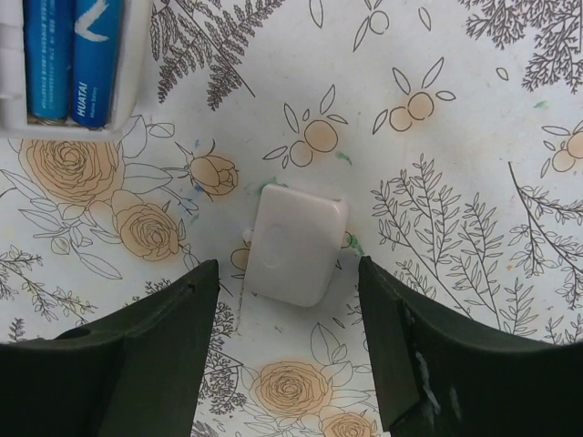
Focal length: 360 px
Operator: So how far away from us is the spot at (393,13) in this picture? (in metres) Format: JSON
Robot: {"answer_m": 0.116}
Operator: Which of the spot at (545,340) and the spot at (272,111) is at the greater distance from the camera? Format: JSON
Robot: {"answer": "spot at (545,340)"}
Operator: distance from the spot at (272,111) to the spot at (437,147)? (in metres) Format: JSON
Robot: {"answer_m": 0.062}
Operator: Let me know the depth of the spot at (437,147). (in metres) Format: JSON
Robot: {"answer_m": 0.131}
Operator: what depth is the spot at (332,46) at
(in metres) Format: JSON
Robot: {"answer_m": 0.120}
